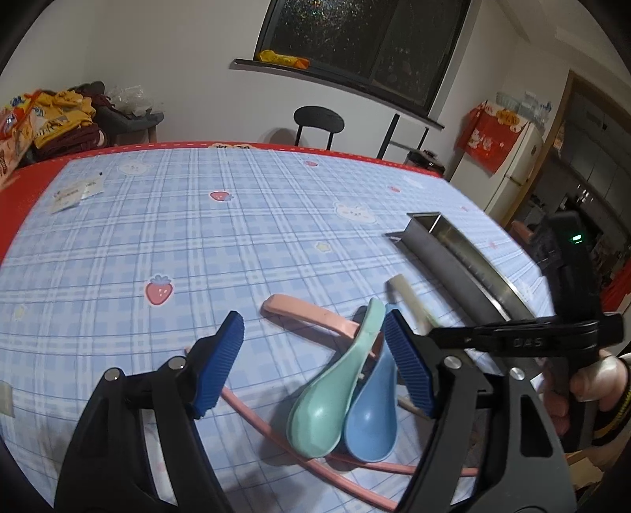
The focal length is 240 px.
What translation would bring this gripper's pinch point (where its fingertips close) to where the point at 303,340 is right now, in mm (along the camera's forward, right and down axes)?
(47, -9, 31)

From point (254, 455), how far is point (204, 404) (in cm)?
8.2

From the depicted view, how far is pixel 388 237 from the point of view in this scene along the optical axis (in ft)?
1.07

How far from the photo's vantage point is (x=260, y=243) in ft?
0.80

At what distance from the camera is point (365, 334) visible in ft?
0.56

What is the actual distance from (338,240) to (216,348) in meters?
0.22

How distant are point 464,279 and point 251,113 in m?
1.17

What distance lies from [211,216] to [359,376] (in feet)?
0.73

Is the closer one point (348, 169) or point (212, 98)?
point (348, 169)

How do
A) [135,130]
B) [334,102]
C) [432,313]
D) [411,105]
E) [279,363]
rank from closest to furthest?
1. [279,363]
2. [432,313]
3. [135,130]
4. [334,102]
5. [411,105]

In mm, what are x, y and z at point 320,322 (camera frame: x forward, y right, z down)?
(172, 4, 50)

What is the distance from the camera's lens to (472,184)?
1.64 meters

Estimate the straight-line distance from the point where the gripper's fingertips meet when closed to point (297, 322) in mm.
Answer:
62

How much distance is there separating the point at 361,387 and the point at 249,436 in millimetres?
82

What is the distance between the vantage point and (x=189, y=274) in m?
0.19

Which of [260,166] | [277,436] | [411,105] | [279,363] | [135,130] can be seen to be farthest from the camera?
[411,105]

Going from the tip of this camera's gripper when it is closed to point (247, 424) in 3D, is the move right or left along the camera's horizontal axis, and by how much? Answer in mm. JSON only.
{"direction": "left", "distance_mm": 42}

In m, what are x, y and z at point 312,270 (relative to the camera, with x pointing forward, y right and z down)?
(0.237, -0.003, 0.016)

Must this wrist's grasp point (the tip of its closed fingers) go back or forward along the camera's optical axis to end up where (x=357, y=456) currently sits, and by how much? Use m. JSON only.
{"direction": "back", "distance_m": 0.029}

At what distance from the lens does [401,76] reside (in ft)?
4.22

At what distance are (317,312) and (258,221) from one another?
5.51 inches

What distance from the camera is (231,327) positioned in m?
0.10

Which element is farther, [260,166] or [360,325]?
[260,166]

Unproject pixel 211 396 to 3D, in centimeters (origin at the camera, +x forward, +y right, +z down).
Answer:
(6.8, -3.6, 4.9)

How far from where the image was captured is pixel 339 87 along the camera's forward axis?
43.07 inches

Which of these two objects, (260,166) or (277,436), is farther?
(260,166)

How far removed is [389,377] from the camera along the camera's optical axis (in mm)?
153
